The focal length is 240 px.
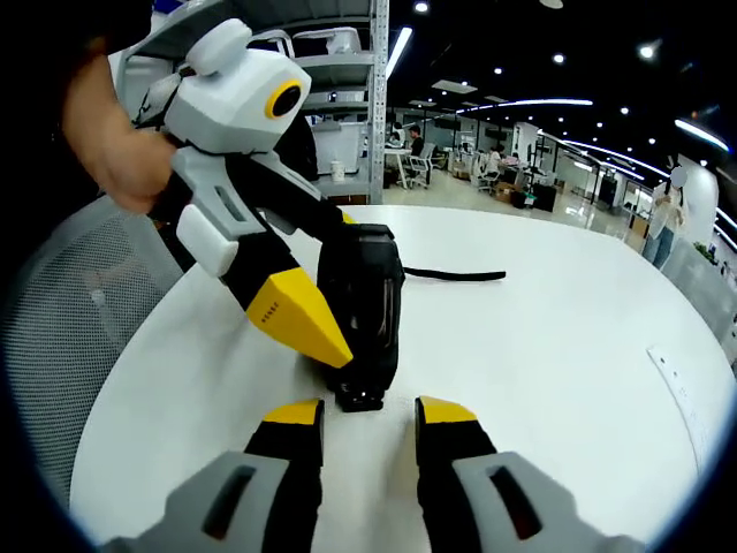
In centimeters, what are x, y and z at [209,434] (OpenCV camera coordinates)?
(-10.2, 9.3, 10.4)

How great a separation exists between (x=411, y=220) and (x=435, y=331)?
273 mm

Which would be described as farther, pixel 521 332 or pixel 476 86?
pixel 476 86

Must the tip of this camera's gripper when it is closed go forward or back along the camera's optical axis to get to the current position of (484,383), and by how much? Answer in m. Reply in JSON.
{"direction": "forward", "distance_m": 0.022}

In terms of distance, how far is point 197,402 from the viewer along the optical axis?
121mm

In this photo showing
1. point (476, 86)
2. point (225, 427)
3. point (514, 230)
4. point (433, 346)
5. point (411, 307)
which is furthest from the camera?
point (476, 86)

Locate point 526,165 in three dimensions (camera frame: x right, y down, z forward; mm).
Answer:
(3239, -2519, 3920)

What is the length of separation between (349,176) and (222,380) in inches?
40.29

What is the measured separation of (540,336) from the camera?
18.2 centimetres

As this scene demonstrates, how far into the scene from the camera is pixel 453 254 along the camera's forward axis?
312 millimetres

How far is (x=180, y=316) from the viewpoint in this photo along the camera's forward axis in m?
0.19

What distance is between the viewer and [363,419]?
0.13m

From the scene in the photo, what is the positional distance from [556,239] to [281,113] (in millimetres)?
539

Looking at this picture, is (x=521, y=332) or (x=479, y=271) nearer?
(x=521, y=332)

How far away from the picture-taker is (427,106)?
4843 mm

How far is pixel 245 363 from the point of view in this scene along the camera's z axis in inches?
6.13

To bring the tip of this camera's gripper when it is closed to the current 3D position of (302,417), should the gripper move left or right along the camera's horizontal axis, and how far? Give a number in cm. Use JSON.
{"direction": "left", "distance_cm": 3.1}

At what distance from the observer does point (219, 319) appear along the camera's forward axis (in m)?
0.19

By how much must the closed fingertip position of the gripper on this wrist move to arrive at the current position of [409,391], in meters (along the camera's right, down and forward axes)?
(0.019, 0.007, 0.020)

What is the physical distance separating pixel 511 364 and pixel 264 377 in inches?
7.20

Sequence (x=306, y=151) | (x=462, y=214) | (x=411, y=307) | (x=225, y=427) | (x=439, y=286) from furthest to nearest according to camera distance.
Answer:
(x=306, y=151)
(x=462, y=214)
(x=439, y=286)
(x=411, y=307)
(x=225, y=427)

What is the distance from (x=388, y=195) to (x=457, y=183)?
78.13 inches

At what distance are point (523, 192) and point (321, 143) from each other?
423.2cm

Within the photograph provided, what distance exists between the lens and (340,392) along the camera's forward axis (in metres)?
0.13

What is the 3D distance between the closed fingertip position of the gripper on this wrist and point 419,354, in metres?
0.06

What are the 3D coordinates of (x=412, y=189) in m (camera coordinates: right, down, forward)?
(0.734, -1.757, 4.204)
